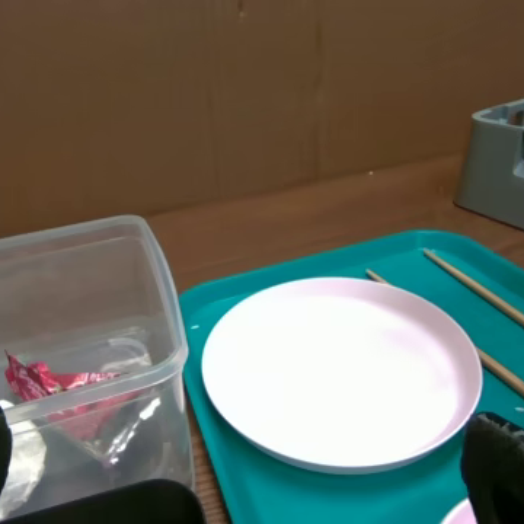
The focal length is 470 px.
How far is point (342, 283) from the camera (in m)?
0.400
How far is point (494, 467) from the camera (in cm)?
8.5
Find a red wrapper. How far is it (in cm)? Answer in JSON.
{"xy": [35, 383], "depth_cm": 34.1}
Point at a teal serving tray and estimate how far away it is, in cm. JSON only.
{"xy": [277, 494], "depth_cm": 26.6}
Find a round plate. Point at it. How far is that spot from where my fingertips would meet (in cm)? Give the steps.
Where the fingertips would meet: at (232, 431), depth ≈ 9.5 cm
Round plate: at (342, 371), depth ≈ 33.7 cm
Forward = object depth − fingertip depth = 33.7 − 9.5 = 24.2 cm
Right of the fingertips ≈ 7.6 cm
Down from the fingertips ≈ 4.3 cm
Total distance = √(forward² + right² + down²) = √(24.2² + 7.6² + 4.3²) = 25.7 cm
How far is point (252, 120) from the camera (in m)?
0.599
